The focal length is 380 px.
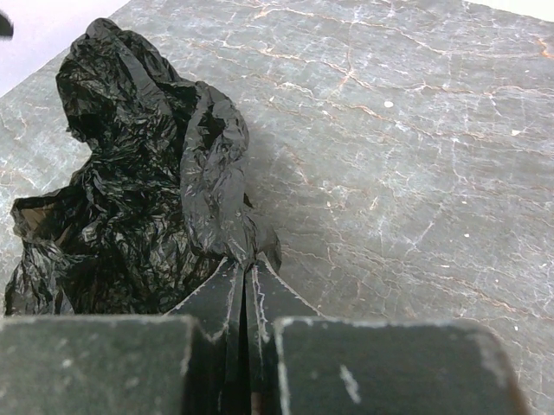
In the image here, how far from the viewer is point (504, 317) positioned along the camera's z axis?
231 mm

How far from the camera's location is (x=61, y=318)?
3.3 cm

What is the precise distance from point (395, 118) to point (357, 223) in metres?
0.11

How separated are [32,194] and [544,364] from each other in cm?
45.8

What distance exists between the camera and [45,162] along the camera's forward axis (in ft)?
1.34

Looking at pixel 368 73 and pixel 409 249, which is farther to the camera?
pixel 368 73

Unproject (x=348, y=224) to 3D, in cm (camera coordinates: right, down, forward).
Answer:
(5.3, 1.3, 28.5)

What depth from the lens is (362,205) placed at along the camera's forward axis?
290 millimetres

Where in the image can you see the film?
(136, 199)

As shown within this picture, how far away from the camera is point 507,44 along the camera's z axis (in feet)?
1.12

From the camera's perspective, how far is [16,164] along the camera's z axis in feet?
1.38

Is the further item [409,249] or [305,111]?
[305,111]

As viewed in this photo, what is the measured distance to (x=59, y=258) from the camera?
201 mm

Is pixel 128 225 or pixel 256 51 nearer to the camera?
pixel 128 225

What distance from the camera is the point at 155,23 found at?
1.671ft

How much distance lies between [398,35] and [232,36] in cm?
19.0

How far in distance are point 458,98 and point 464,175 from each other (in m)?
0.08

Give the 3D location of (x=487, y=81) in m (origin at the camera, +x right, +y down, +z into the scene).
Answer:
(0.175, -0.105, 0.324)
